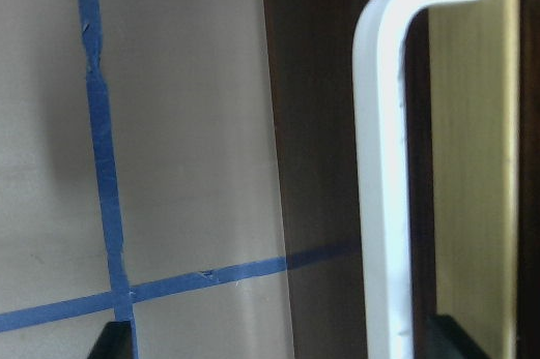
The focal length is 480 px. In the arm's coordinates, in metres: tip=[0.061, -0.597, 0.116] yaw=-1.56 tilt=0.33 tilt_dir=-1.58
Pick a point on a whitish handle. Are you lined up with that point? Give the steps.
Whitish handle: at (386, 18)
Going straight down, the gripper lands at: (192, 234)
Offset right in the picture ≈ 0.014 m
Offset up in the picture ≈ 0.096 m
Picture right, in the arm's axes = (cos(yaw), sin(yaw)) = (cos(-1.56), sin(-1.56)) = (0.011, -1.000)
Picture up, in the arm's axes = (-sin(yaw), cos(yaw)) = (1.000, 0.011)
Move = offset right * picture right + offset up * picture up = 0.014 * (0.011, -1.000) + 0.096 * (1.000, 0.011) = (0.096, -0.013) m
New position = tip + move = (0.061, -0.597) + (0.096, -0.013) = (0.157, -0.610) m
Length of the move = sqrt(0.096^2 + (-0.013)^2) = 0.097 m
Lined up (within 0.02 m)? 0.097 >= 0.02, so no
